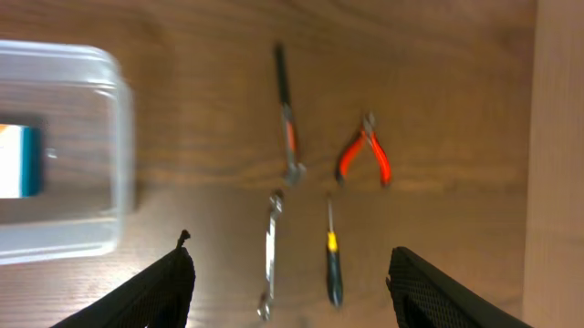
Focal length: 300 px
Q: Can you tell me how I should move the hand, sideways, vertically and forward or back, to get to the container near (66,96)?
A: left by 0.260 metres; up by 0.001 metres; forward by 0.267 metres
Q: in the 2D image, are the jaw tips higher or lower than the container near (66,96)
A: lower
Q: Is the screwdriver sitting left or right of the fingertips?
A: right
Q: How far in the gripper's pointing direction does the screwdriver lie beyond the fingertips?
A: ~0.243 metres
